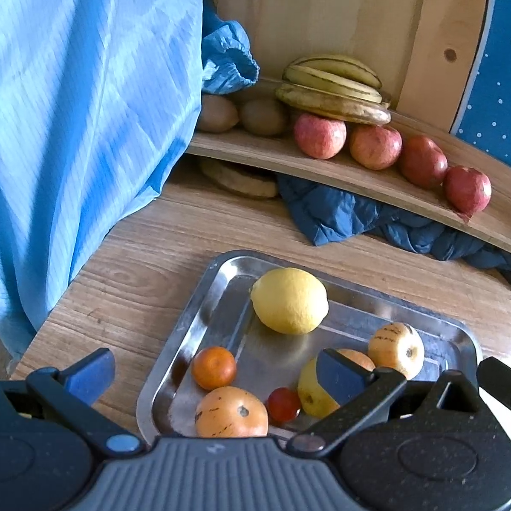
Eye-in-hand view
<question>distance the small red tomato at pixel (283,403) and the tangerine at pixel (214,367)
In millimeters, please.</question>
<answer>55 millimeters</answer>
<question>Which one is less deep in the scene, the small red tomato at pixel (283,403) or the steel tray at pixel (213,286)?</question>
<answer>The small red tomato</answer>
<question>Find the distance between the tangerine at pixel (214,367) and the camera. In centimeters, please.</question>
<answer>21.0 centimeters</answer>
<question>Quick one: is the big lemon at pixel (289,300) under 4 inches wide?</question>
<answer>Yes</answer>
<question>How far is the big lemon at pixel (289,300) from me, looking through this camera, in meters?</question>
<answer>0.226 meters</answer>
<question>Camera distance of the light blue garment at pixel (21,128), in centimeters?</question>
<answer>19.2 centimeters</answer>
